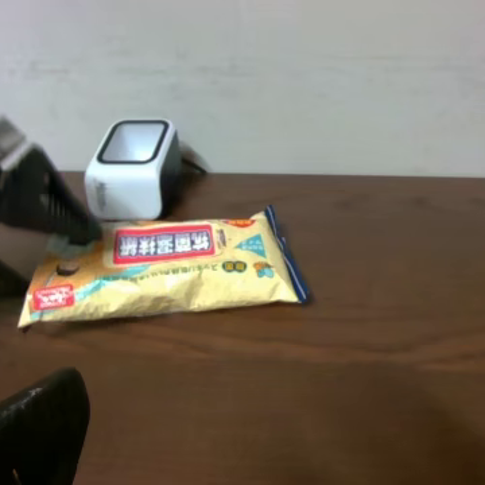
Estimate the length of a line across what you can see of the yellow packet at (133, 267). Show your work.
True size ≈ 21.6 cm
Edge pixels: (32, 277), (288, 254)
Size in the image = √((288 - 32)² + (277 - 254)²) = 257 px
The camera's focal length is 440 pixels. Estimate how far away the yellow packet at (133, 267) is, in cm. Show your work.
Distance from the camera = focal length · true size / size in the image = 440 · 21.6 / 257 = 37.0 cm
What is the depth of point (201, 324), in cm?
35.2
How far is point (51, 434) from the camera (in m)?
0.082
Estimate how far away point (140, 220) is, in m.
0.499
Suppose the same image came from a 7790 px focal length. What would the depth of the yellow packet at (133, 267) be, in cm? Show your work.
Distance from the camera = focal length · true size / size in the image = 7790 · 21.6 / 257 = 654.7 cm
